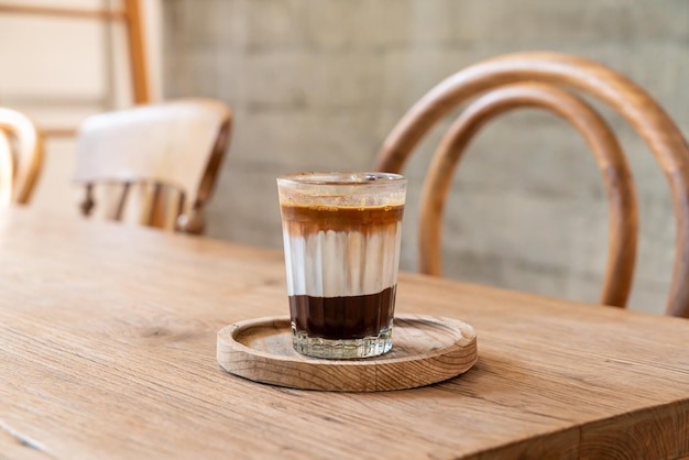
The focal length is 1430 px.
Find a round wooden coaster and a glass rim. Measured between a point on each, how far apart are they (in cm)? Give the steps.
Round wooden coaster: at (367, 374), depth ≈ 72.2 cm
Glass rim: at (342, 178), depth ≈ 81.3 cm
Difference across the image ≈ 10.3 cm
Depth difference = 81.3 − 72.2 = 9.1 cm
Straight-line distance = √(difference across the image² + depth difference²) = √(10.3² + 9.1²) = 13.7 cm
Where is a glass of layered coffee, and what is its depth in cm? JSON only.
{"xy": [341, 259], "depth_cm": 76.6}
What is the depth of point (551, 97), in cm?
118.2
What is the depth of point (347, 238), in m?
0.767
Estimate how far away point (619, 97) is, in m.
1.093
